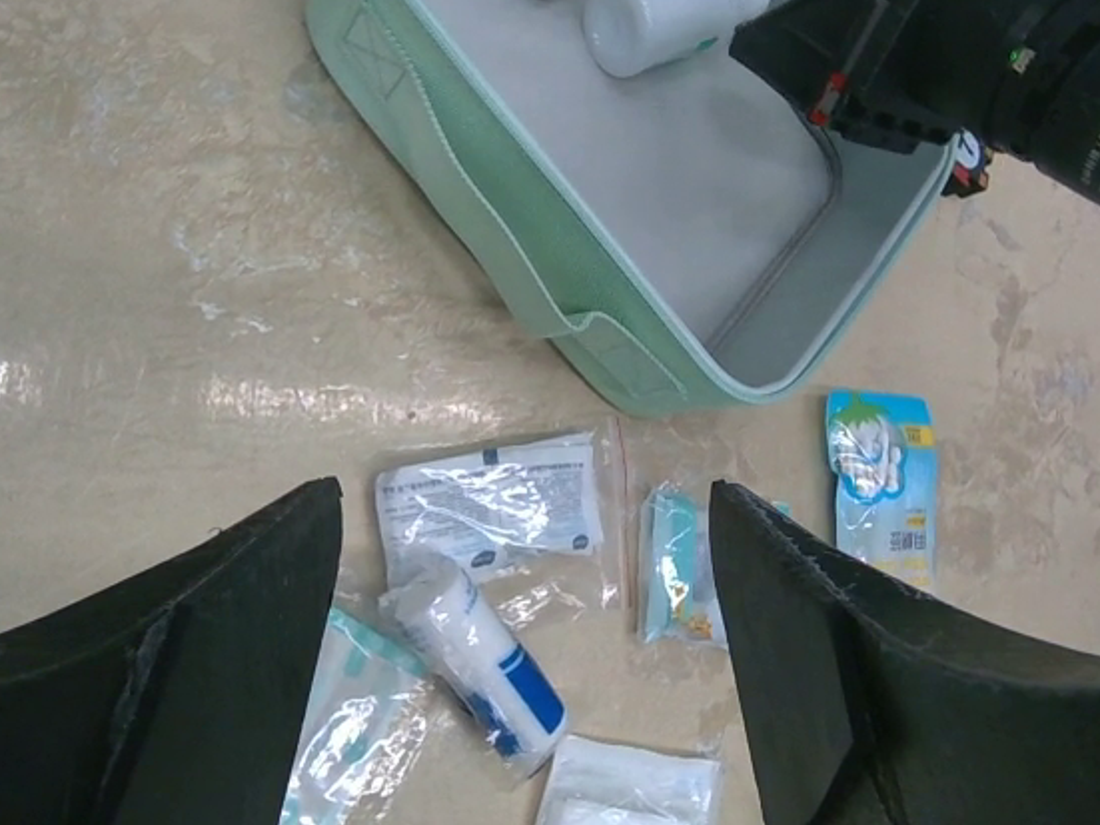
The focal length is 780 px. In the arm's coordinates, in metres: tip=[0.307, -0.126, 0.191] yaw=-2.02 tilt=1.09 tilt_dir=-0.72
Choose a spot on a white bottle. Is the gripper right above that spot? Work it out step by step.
White bottle: at (657, 16)
Going straight down, the gripper lands at: (329, 505)
Gap right in the image ≈ 0.123 m
Gap up in the image ≈ 0.217 m
Image right, in the arm's axes = (cos(yaw), sin(yaw)) = (cos(-2.02), sin(-2.02)) = (-0.434, -0.901)
Image up, in the arm's axes = (-sin(yaw), cos(yaw)) = (0.901, -0.434)
Move = gap right * image right + gap up * image up = 0.123 * (-0.434, -0.901) + 0.217 * (0.901, -0.434) = (0.142, -0.205) m
Target = tip + move = (0.307, -0.126) + (0.142, -0.205) = (0.449, -0.331) m
Distance to move = sqrt(0.142^2 + (-0.205)^2) = 0.249 m
Lined up (within 0.02 m)? 0.249 >= 0.02, so no
